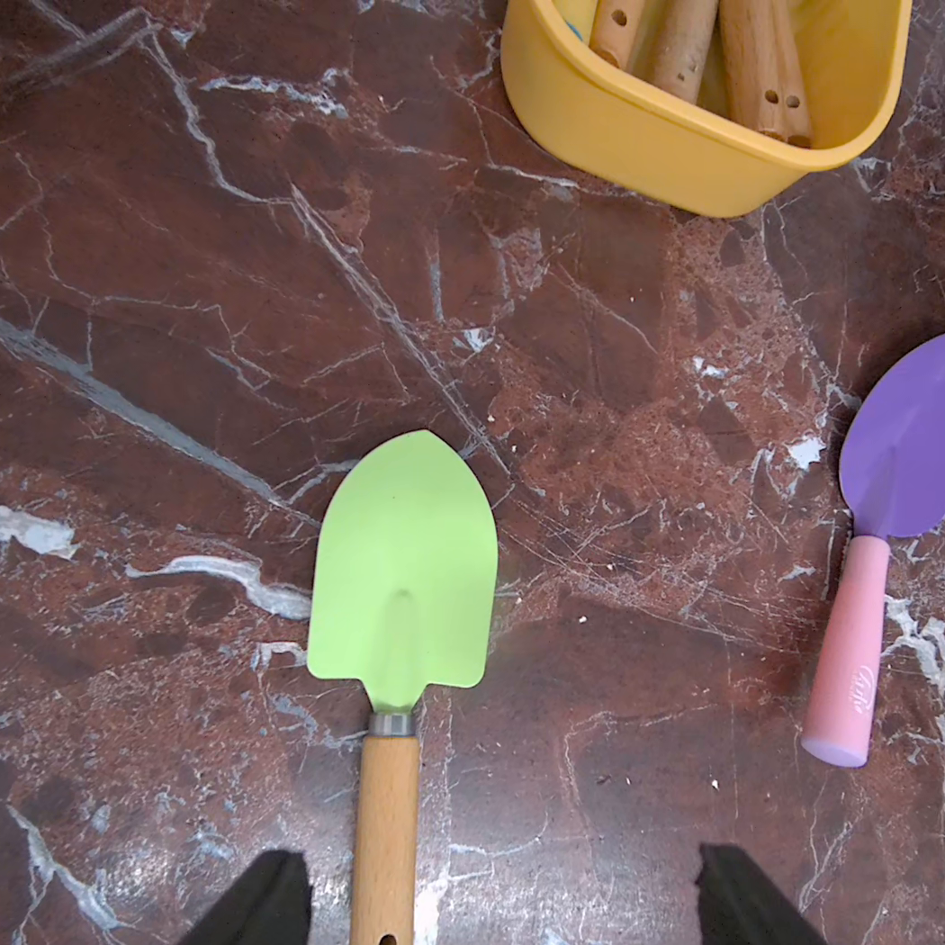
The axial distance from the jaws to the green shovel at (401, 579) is 15.1 cm.
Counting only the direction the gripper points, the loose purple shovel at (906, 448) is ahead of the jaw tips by 23.5 cm.
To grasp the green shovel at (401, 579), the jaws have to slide left.
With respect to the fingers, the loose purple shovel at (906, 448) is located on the right.
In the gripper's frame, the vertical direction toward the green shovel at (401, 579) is down.
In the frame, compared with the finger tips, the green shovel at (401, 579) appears higher.
